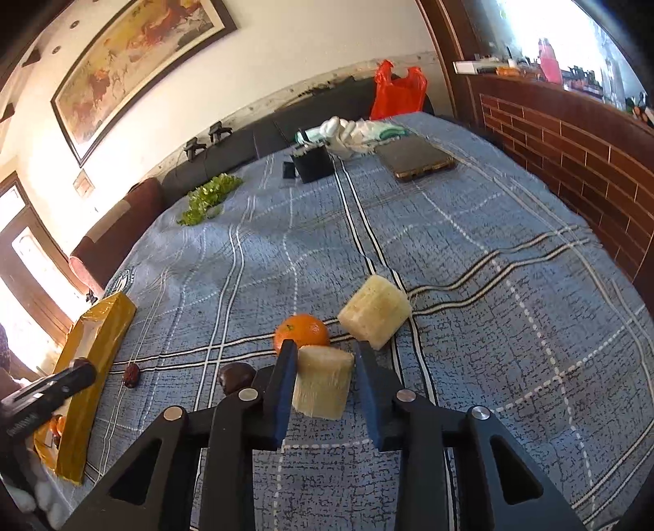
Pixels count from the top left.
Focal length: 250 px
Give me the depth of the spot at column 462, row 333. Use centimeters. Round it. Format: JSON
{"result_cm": 13}
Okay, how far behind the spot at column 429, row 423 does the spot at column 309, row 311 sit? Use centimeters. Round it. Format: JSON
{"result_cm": 13}
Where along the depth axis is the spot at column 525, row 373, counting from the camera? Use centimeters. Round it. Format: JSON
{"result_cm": 9}
